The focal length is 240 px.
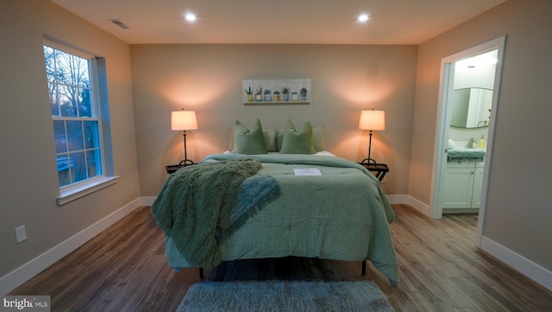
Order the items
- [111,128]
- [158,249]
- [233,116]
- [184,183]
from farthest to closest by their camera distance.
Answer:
[233,116], [111,128], [158,249], [184,183]

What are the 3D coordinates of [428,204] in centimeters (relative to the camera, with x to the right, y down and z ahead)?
(209, 66, 331)

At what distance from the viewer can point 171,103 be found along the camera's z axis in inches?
141

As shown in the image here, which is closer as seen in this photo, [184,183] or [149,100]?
[184,183]

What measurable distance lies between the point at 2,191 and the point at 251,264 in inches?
77.5

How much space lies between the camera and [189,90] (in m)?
3.55

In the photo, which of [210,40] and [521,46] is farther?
[210,40]

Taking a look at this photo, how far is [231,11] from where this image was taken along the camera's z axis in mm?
2443

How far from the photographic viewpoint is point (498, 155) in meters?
2.28

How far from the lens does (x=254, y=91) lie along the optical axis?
3.56m

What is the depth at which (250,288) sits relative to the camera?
5.95ft

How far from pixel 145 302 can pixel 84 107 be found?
2309mm

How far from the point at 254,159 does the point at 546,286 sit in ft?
8.34

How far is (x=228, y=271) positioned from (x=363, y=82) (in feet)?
10.2

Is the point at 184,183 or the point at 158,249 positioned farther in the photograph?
the point at 158,249

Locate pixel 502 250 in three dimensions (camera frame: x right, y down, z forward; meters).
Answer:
(2.07, 0.86, 2.21)

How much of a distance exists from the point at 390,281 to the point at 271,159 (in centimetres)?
147

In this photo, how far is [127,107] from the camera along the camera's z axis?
3398 mm

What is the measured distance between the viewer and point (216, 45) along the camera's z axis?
11.4 feet

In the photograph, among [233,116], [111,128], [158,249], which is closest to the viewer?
[158,249]

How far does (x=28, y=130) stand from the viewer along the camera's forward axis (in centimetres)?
199

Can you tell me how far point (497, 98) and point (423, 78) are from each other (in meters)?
1.27

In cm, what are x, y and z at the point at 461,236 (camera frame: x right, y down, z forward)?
(207, 90, 270)
